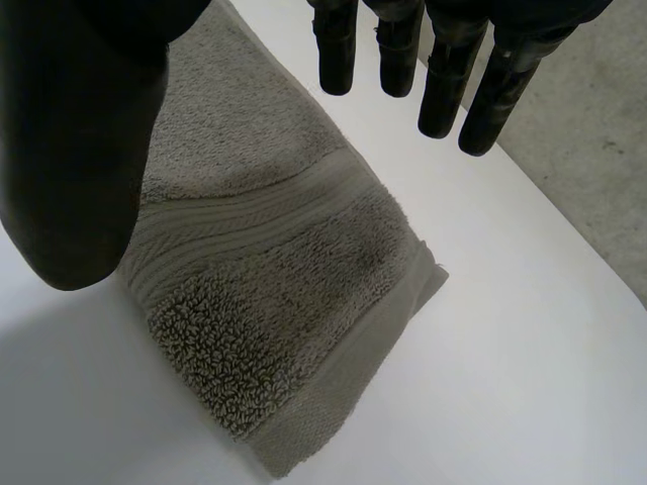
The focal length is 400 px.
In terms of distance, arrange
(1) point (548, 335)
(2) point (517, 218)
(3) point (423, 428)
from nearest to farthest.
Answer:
(3) point (423, 428) < (1) point (548, 335) < (2) point (517, 218)

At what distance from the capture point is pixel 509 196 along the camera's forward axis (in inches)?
20.72

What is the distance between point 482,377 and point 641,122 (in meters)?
0.49

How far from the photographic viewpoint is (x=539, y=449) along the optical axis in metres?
0.25

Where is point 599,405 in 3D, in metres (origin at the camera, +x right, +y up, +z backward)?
(0.231, -0.138, -0.325)

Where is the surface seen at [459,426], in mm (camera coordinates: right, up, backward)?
(79, -107, -225)

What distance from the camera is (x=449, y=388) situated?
23.7 cm

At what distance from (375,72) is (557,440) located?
44.1 cm

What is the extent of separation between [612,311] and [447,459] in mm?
400

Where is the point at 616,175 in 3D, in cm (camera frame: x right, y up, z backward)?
(42.3, 9.1, -56.2)

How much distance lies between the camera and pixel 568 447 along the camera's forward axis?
0.27 meters

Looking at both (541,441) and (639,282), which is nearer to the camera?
(541,441)

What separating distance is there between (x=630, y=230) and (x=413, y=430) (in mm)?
559

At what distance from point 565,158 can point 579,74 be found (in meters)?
0.12

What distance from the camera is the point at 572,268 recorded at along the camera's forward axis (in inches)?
19.30

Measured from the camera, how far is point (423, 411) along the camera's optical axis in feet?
0.71

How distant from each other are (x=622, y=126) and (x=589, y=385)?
0.39 m

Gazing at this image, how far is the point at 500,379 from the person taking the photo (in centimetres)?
26.8

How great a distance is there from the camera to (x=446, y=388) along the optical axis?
23.6 cm

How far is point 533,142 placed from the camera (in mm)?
605

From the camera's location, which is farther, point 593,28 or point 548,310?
point 593,28

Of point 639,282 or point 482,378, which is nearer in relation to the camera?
point 482,378

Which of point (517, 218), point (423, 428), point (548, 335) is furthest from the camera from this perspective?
point (517, 218)
